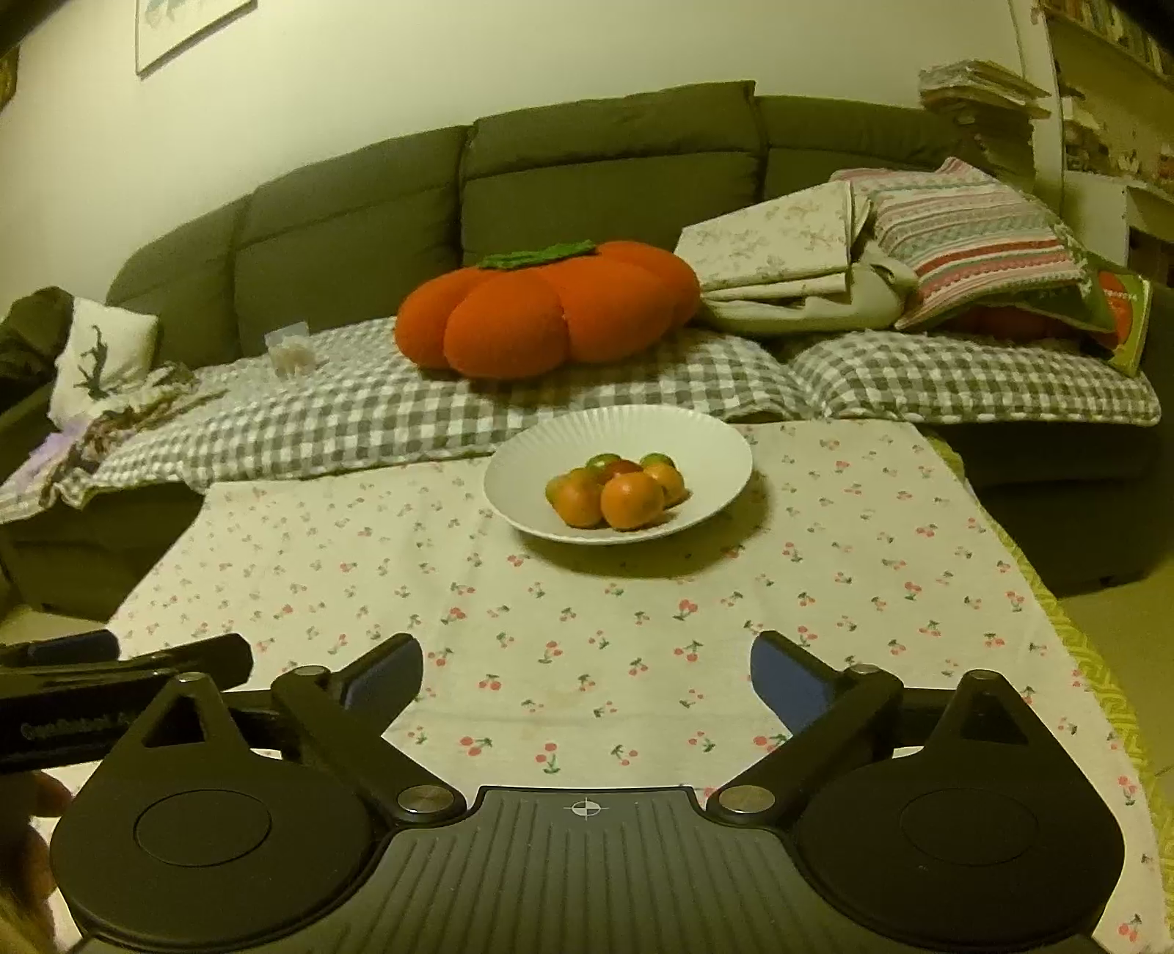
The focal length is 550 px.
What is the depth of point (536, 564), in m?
0.393
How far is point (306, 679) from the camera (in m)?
0.085
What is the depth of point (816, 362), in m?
0.594
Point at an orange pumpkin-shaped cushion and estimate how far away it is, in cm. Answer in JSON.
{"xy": [523, 312], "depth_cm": 50.9}
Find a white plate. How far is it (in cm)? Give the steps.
Location: (711, 455)
Endpoints: (484, 489), (751, 460)
Size in the image = √((751 − 484)² + (489 − 460)²) = 269 px
Real size ≈ 20.8 cm
Depth = focal length × real size / size in the image = 550 × 20.8 / 269 = 42.5 cm
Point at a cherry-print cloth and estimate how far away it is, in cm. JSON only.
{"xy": [577, 667], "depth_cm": 31.2}
